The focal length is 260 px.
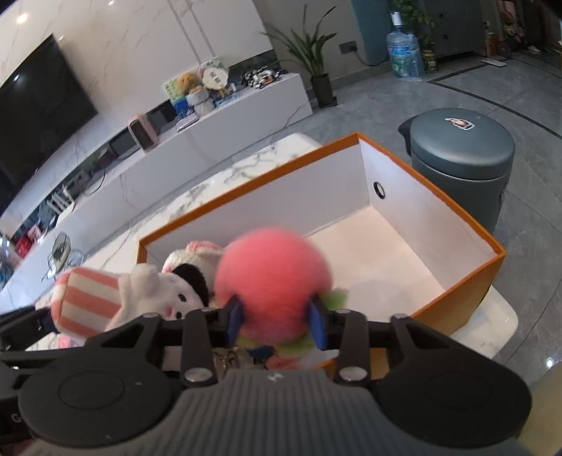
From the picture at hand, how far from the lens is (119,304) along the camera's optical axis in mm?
128

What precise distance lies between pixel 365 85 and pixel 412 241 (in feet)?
6.321

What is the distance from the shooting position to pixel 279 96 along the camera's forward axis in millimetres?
1445

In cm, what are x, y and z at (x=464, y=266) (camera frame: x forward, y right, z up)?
(18.1, 15.8, -2.5)

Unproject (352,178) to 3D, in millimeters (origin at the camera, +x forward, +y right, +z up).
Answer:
(314, 94, 72)

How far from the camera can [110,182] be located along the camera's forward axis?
132.6 cm

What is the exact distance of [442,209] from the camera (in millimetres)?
186

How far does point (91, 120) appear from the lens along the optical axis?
4.118 feet

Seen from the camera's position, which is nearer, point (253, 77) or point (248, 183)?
point (248, 183)

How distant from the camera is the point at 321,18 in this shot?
1393 millimetres

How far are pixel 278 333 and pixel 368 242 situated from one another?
23.3 centimetres

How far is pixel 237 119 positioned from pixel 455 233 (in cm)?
148.6

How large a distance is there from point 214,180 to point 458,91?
1.804 m

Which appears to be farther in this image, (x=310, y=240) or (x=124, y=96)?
(x=124, y=96)

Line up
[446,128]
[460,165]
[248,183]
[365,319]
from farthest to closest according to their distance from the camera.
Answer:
[446,128], [460,165], [248,183], [365,319]

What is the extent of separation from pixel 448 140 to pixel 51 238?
209.7 cm

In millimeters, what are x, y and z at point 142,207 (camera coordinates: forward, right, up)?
(1511, -852, 184)

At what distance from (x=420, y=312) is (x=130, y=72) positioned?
5.904 feet

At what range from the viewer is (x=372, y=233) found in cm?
31.9

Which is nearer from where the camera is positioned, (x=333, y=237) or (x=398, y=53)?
(x=333, y=237)

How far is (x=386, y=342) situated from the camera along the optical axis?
85 mm

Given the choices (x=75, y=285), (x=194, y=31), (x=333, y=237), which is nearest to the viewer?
(x=75, y=285)

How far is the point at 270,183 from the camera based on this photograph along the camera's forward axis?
28.6 cm
